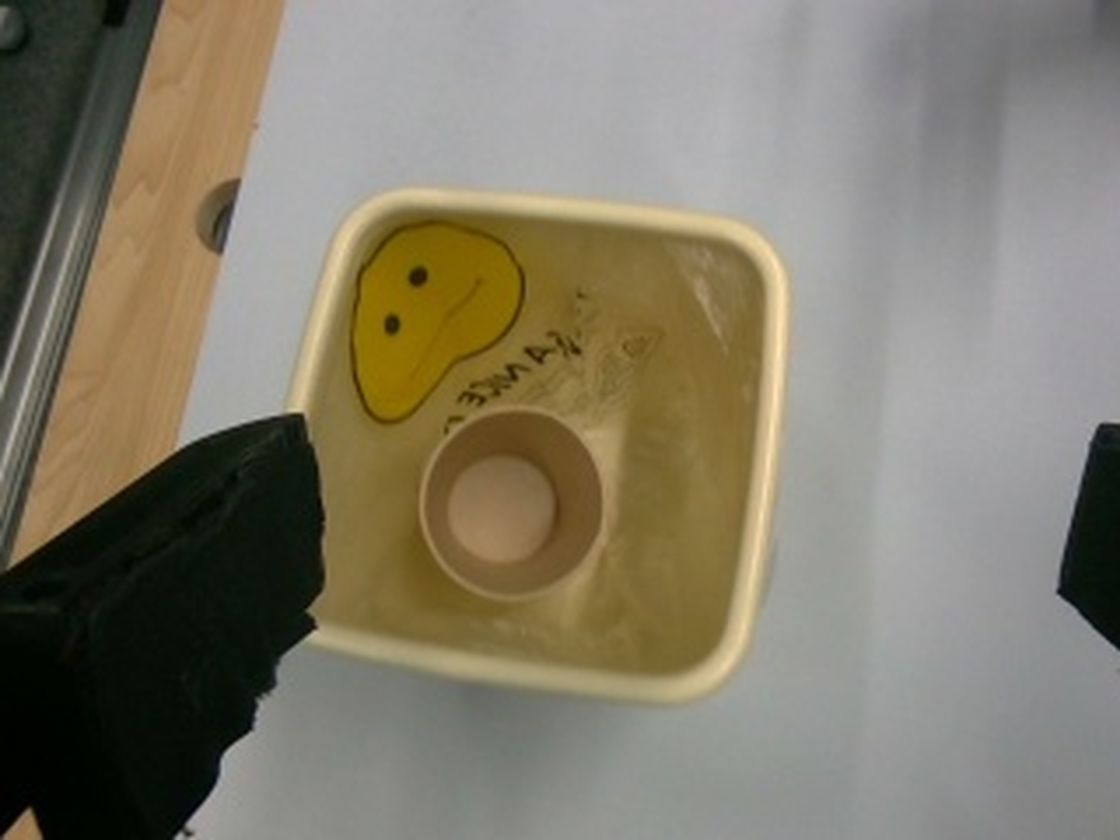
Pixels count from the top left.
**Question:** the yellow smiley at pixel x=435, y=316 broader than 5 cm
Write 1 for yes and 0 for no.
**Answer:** 1

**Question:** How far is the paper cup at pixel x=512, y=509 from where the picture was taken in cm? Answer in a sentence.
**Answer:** The depth is 36.4 cm.

